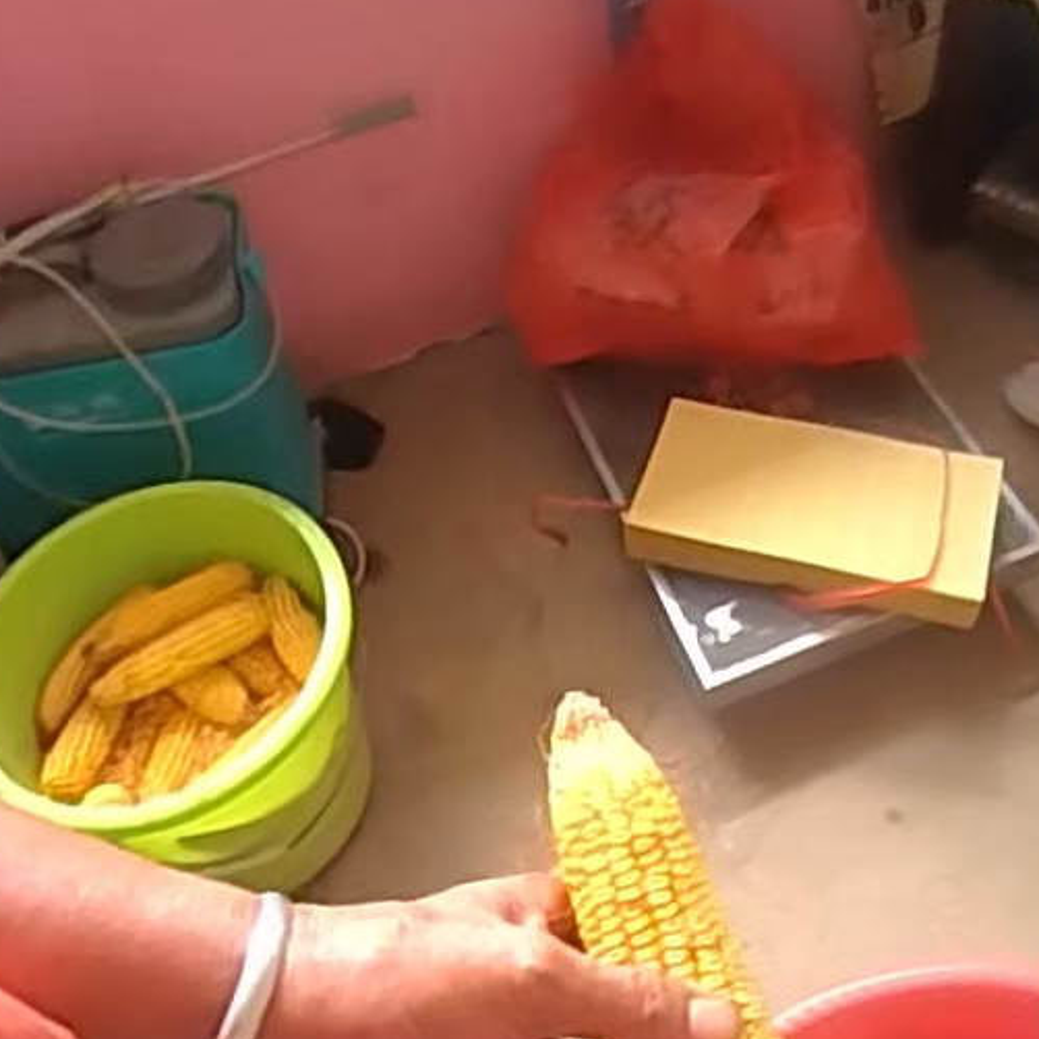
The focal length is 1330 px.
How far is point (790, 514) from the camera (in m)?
1.43
